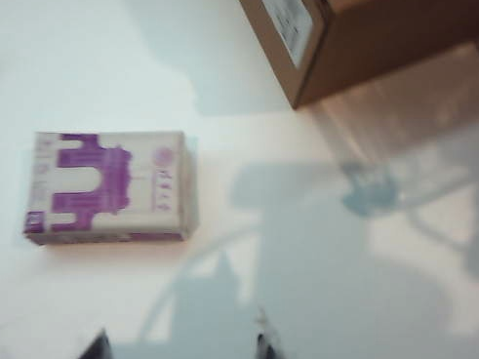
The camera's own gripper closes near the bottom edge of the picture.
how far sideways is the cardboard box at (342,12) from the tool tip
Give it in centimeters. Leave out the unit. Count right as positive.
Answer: 5
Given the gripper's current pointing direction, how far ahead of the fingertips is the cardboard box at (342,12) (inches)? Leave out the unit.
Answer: 5
